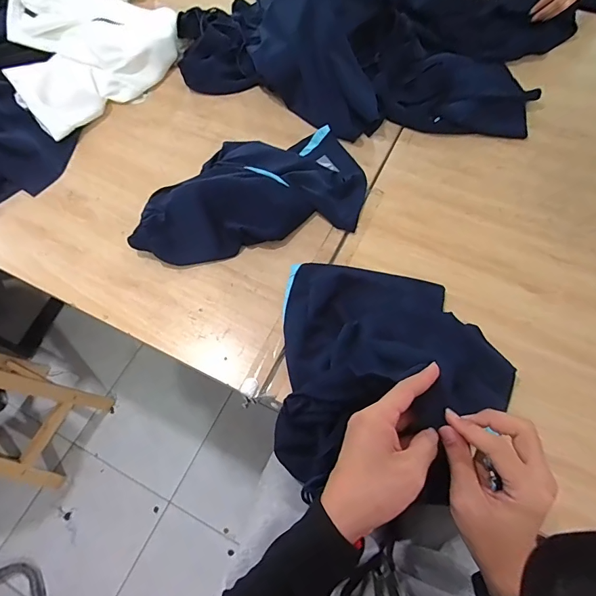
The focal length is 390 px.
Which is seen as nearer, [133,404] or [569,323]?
[569,323]

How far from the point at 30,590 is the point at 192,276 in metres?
1.228

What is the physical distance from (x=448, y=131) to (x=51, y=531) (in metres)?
1.643

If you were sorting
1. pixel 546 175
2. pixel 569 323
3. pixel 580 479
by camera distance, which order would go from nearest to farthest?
pixel 580 479 → pixel 569 323 → pixel 546 175

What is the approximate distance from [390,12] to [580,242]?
620 mm

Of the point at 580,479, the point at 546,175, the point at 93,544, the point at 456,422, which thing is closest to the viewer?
the point at 456,422

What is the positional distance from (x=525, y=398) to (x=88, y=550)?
1.374 metres

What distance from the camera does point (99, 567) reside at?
124.0 centimetres

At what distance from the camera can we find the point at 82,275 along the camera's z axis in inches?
28.67

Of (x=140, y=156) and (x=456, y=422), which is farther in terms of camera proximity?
(x=140, y=156)

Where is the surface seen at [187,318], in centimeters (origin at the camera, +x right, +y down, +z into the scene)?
(-19.2, 3.6, 68.2)

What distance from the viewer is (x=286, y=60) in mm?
846

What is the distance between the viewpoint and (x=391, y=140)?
2.803 feet

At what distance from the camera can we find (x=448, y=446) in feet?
1.261

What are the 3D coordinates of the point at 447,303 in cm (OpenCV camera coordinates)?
(25.5, 1.0, 67.3)

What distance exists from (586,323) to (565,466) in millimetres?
233

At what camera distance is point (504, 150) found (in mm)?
823

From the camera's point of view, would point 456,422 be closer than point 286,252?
Yes

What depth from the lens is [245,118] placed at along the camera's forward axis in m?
0.889

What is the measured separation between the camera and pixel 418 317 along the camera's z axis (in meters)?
0.621

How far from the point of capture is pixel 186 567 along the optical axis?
1227 mm

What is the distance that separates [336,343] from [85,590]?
1238 millimetres

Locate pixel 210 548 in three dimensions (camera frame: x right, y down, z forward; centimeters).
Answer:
(-27.3, 78.6, 123.6)
